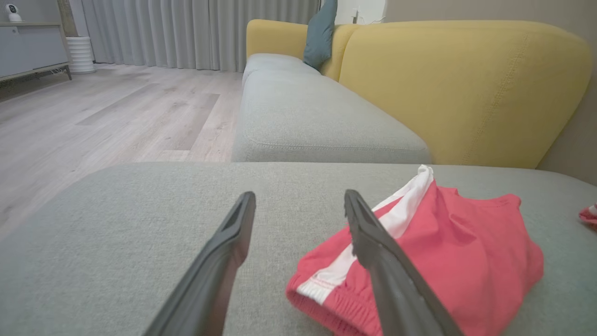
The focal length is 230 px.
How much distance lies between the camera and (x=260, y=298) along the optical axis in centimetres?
18.4

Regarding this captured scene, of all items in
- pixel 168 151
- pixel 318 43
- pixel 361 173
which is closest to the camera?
pixel 361 173

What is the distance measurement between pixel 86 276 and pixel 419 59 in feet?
3.194

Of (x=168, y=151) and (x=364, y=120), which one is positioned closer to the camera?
(x=364, y=120)

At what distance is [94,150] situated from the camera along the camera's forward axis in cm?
107.4

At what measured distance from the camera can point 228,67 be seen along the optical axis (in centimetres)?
333.6

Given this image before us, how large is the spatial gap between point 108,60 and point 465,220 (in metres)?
4.288

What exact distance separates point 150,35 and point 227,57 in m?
1.027

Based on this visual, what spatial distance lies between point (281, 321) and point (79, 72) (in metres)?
3.475

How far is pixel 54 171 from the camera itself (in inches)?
35.54

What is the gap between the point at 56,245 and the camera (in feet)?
0.705

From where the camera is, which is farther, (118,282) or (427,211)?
(427,211)

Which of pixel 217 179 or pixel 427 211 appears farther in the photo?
pixel 217 179

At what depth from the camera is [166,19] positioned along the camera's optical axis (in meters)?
2.888

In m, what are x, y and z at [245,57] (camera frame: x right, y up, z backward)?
(-0.781, 1.773, -3.307)

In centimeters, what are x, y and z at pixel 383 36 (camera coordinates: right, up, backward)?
(38.6, 64.2, -101.5)

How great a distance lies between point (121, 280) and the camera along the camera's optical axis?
0.188m

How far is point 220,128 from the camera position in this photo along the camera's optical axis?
1.469m

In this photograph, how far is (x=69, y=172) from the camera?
2.967 ft

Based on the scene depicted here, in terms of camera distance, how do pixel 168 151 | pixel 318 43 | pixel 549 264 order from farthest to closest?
pixel 318 43, pixel 168 151, pixel 549 264

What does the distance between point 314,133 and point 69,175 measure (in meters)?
1.027

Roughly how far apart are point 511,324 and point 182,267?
0.289 meters

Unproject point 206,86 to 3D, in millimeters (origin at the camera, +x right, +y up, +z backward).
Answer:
(-977, 978, -2412)
